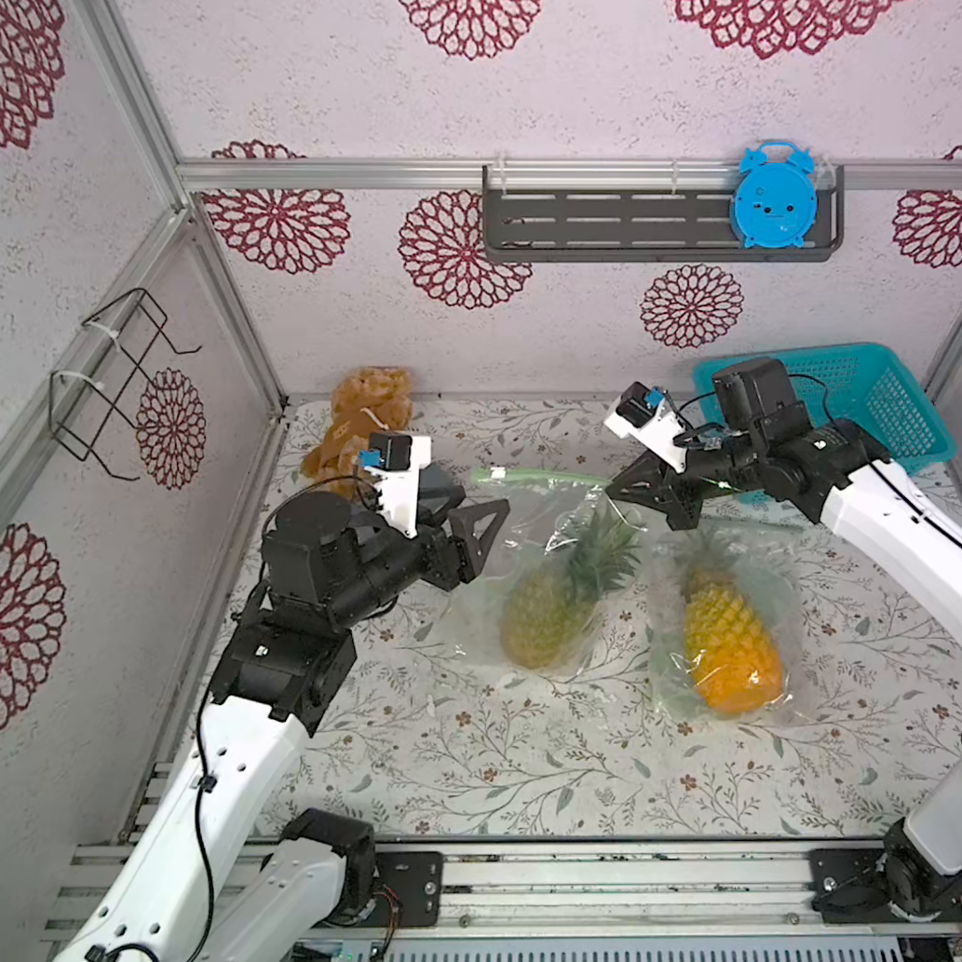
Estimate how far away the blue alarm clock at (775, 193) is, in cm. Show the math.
Real size ≈ 10.8 cm
Edge pixels: (733, 193), (817, 193)
Apparent size = 817 − 733 = 84 px
Focal length ≈ 690 px
Depth = focal length × real size / apparent size = 690 × 10.8 / 84 = 88.7 cm
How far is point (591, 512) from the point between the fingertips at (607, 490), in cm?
3.1
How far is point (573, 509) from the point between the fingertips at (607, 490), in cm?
4.5
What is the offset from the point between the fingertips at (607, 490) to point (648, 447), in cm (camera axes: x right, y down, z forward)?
3.5, -4.5, -8.8
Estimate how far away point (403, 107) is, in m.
0.895
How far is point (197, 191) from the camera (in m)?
0.960
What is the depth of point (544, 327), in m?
1.173
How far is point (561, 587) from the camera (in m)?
0.828
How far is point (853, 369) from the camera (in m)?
1.192
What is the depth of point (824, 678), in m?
0.912
